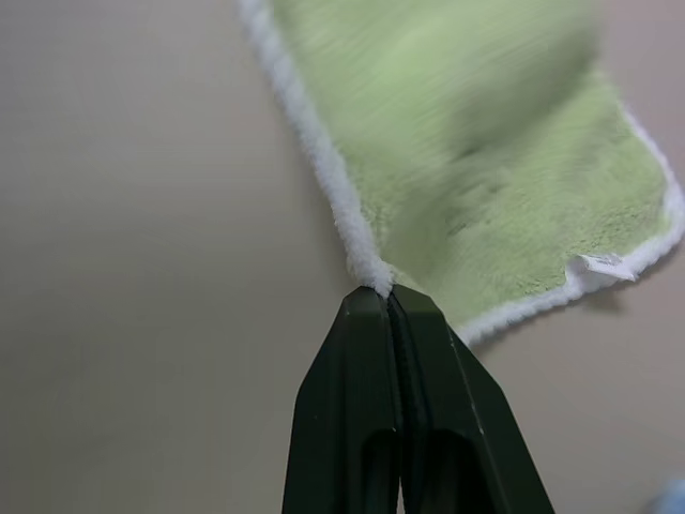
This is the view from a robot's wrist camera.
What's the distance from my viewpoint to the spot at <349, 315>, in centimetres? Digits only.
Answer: 7.7
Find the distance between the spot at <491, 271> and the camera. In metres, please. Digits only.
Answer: 0.142
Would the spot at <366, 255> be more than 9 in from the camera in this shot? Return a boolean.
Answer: false
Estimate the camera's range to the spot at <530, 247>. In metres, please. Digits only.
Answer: 0.152
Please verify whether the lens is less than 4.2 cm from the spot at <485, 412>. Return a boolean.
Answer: false
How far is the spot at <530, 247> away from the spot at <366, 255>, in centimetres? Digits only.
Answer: 8.2
